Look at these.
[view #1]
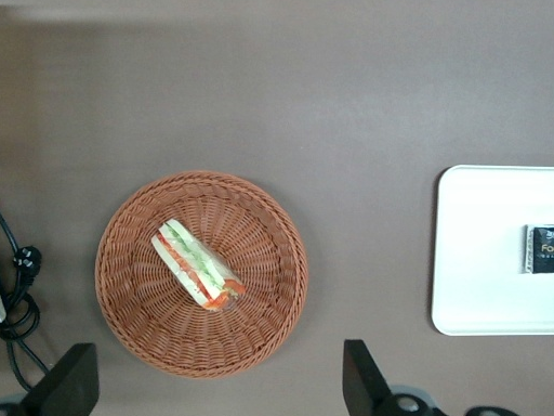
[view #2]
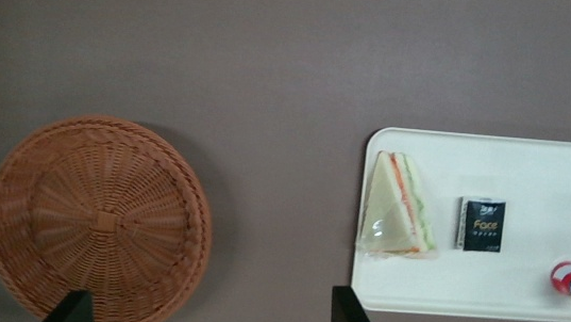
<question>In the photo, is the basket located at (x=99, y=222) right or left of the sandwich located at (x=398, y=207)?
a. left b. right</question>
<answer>a</answer>
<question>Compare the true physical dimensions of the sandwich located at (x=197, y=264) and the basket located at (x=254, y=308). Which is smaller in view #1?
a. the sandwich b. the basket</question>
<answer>a</answer>
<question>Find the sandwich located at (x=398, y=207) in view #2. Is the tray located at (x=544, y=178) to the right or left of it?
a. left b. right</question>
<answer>b</answer>
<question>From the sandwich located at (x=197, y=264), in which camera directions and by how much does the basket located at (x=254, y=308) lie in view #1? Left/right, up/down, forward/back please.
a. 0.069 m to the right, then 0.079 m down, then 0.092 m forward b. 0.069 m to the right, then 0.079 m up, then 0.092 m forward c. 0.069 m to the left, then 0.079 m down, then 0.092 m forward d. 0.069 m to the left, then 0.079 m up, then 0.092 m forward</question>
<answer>a</answer>
